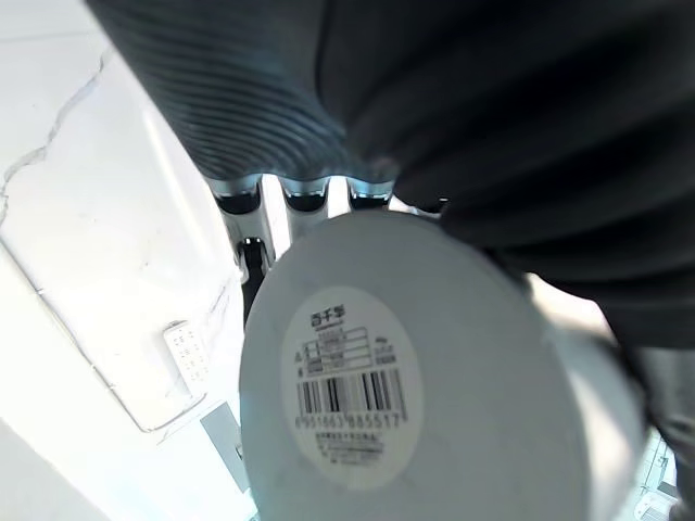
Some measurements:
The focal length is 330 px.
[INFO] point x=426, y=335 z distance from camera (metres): 0.072
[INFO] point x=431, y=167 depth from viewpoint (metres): 0.063
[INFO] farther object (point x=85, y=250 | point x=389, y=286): point x=85, y=250
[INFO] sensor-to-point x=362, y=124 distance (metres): 0.065
